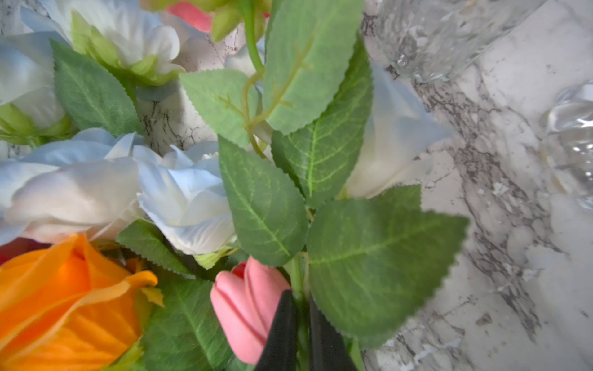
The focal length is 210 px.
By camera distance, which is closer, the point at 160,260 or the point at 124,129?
the point at 160,260

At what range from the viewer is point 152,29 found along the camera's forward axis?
0.117m

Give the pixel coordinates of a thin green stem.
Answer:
[298,273]

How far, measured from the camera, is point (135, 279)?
88mm

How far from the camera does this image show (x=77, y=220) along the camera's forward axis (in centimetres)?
9.3

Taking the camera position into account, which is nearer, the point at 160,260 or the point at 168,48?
the point at 160,260

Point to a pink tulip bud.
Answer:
(250, 305)

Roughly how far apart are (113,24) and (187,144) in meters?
0.068

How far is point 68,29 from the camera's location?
0.362ft

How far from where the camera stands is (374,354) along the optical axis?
13.5 centimetres

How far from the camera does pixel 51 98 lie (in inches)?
4.73

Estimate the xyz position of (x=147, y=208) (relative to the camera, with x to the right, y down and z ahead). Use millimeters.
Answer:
(-55, 8, 77)

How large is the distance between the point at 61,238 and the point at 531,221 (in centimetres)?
26.8

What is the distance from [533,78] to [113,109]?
11.30 inches

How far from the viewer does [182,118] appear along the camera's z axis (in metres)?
0.152

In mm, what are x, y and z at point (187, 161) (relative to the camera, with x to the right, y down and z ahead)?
(-48, -10, 91)

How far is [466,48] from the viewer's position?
117 millimetres

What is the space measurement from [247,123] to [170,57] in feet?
0.338

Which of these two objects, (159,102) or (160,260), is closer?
(160,260)
